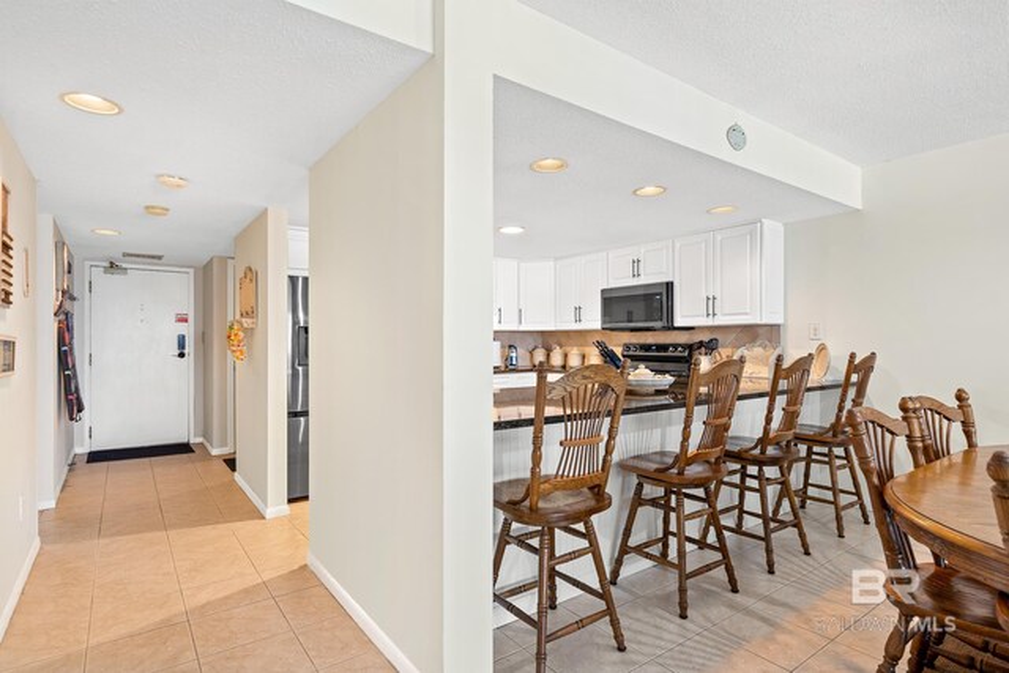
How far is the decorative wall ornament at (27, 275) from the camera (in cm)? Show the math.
Endpoints: (26, 248), (26, 297)
Actual size ≈ 25.8 cm
Size in the image = 297 − 248 = 49 px
Focal length ≈ 550 px
Distance from the camera = focal length × actual size ÷ size in the image = 550 × 25.8 ÷ 49 = 289.6 cm
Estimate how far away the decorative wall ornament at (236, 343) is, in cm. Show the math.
Endpoints: (233, 319), (238, 362)
Actual size ≈ 32.8 cm
Size in the image = √((238 − 233)² + (362 − 319)²) = 43 px
Distance from the camera = focal length × actual size ÷ size in the image = 550 × 32.8 ÷ 43 = 419.5 cm
